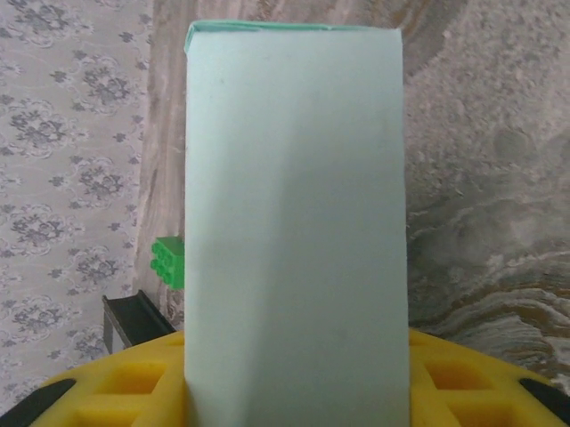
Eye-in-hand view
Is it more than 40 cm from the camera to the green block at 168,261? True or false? false
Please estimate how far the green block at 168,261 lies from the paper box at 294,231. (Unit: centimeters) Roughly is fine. 26
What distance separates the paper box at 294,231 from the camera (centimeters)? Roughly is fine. 6
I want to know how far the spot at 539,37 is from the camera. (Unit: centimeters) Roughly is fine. 11
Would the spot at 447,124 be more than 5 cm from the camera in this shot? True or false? true
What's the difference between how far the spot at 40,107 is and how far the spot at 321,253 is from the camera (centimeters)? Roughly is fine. 30
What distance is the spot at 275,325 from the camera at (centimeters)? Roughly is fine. 6
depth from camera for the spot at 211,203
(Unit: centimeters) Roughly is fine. 6
